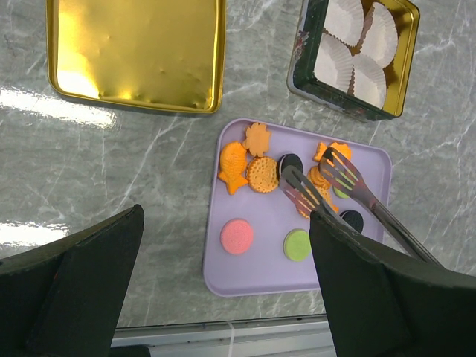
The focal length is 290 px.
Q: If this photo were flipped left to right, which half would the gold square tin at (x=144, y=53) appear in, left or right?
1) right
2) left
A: 1
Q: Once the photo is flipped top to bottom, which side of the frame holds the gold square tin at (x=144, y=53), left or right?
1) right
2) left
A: 2
